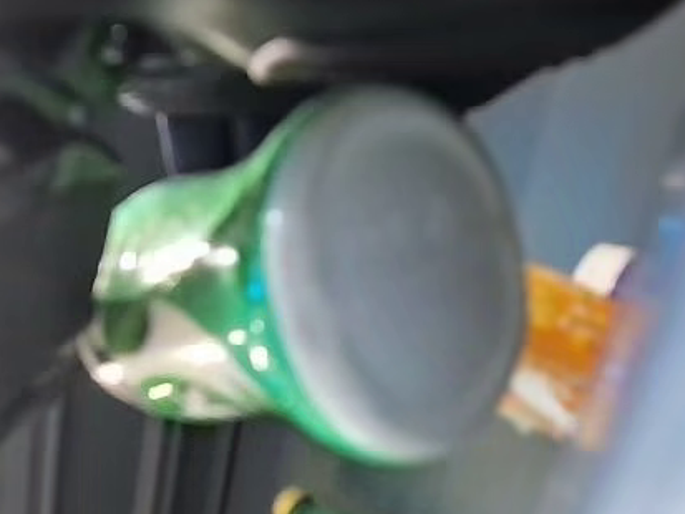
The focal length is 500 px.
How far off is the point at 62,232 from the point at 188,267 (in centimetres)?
1.9

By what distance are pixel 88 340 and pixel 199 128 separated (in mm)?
49

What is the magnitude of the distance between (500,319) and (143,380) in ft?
0.20

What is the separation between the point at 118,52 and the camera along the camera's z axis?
56mm

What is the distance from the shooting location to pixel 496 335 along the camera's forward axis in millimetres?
66

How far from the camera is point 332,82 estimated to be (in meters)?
0.06

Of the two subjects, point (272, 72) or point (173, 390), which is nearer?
point (272, 72)

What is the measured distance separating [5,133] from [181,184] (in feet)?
0.13

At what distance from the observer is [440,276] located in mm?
64

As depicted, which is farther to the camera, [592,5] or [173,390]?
[173,390]

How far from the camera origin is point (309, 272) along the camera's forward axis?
0.06m

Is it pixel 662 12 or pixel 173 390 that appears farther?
pixel 173 390

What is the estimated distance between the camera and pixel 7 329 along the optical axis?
0.203ft

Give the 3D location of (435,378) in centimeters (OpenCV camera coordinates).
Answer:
(1.1, 1.5, 6.1)

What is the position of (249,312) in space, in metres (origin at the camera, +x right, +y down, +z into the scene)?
(-0.012, 0.007, 0.063)

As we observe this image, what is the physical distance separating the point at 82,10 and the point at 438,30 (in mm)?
38

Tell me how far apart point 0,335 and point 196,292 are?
2.4cm

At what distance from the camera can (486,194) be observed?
67 mm

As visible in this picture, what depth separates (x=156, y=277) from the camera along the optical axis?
8.3cm

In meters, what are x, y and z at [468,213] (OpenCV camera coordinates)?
(0.017, -0.006, 0.066)

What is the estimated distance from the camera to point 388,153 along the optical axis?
6.2cm
